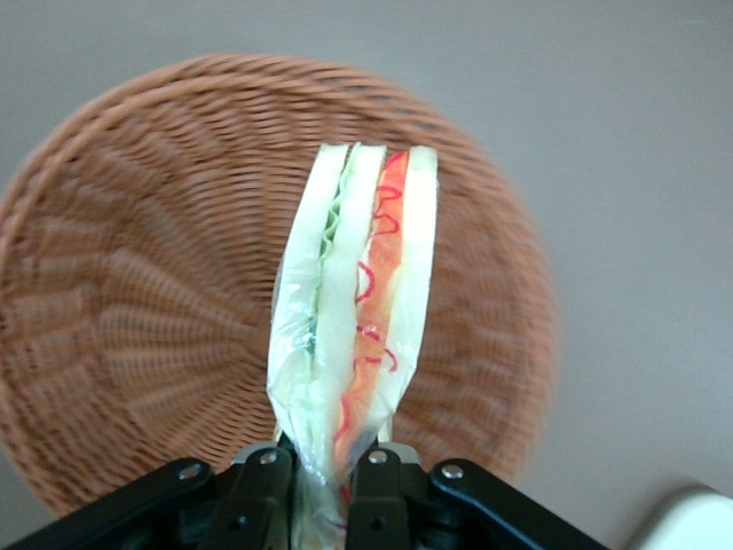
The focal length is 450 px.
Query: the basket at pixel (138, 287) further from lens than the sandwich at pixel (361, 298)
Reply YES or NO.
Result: YES
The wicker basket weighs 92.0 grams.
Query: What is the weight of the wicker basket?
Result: 92.0 grams
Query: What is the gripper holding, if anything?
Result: The gripper is holding a sandwich in clear plastic wrapping.
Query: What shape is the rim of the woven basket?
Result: Round
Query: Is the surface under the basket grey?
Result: Yes, it is grey.
